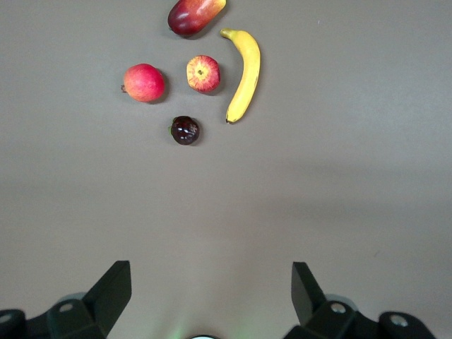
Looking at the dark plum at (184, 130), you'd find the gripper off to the right in this shot.
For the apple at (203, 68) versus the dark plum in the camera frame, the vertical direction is up.
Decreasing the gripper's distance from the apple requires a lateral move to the left.
